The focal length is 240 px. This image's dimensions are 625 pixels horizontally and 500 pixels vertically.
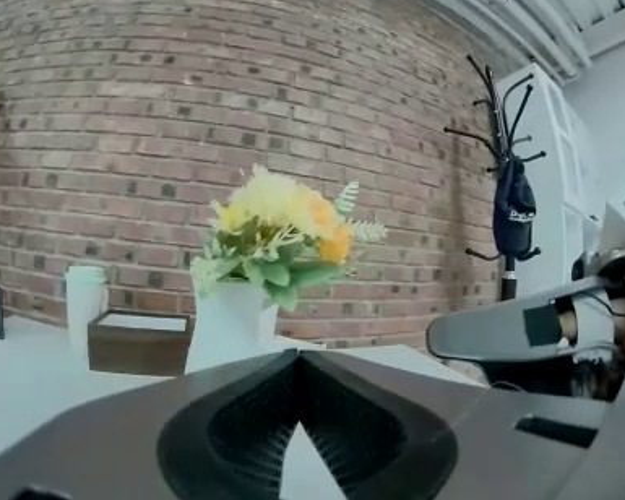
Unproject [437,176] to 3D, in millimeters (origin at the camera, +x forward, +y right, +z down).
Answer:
(891, 496, -287)

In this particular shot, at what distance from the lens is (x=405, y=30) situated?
0.88 metres

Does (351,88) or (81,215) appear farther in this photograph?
(351,88)

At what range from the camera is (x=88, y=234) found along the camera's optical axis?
51.3 centimetres

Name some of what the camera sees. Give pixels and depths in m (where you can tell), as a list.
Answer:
- white vase [228, 330]
- flowers [271, 232]: 0.203 m

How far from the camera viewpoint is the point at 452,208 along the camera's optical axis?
0.91m

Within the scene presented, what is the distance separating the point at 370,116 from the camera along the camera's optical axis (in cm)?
79.4

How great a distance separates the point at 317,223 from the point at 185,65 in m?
0.78

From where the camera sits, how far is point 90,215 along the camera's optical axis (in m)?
0.51

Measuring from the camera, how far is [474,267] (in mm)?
955

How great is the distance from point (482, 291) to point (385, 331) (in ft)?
1.79

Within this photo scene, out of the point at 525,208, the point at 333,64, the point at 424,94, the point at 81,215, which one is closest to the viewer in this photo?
the point at 81,215

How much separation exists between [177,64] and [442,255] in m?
1.14

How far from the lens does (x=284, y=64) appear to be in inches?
27.24

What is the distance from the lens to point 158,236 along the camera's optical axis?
1.903 ft

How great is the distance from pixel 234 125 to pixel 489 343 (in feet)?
2.44

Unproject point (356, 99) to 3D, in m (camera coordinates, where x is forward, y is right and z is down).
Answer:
(0.777, 0.161, -0.530)

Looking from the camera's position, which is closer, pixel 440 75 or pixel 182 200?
pixel 182 200
